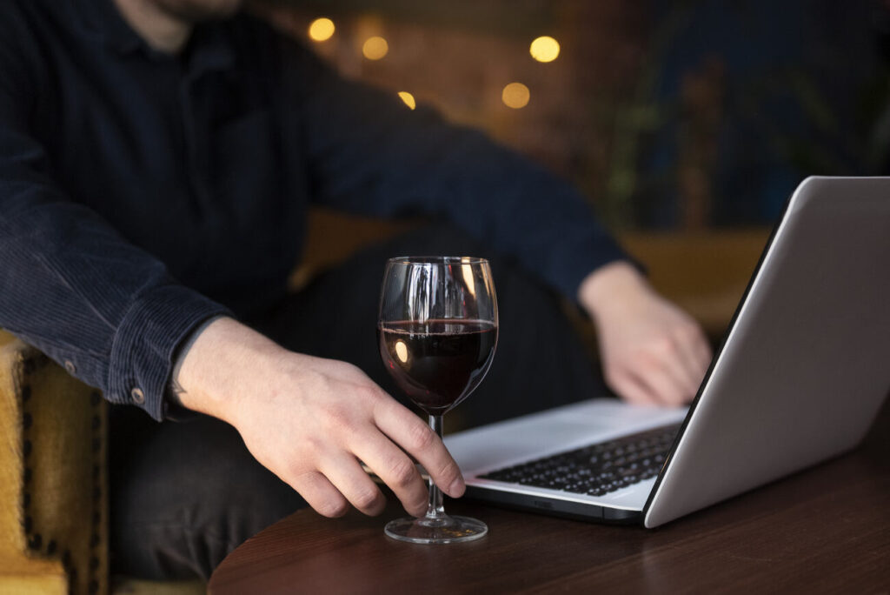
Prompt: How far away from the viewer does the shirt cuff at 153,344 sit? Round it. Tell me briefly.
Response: About 91 centimeters from the camera.

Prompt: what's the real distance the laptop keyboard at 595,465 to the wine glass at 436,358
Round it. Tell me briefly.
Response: 18 centimeters or so.

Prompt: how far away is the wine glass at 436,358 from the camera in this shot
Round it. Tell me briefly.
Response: 85 centimeters or so.

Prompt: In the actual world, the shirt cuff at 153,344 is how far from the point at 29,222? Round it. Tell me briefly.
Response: It's about 14 centimeters.

